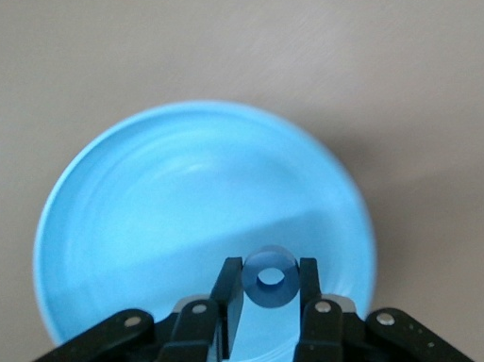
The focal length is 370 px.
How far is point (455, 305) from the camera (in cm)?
24.7
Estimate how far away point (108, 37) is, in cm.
22.2
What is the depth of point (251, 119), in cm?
21.0
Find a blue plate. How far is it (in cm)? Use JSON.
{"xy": [188, 186], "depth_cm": 22.7}
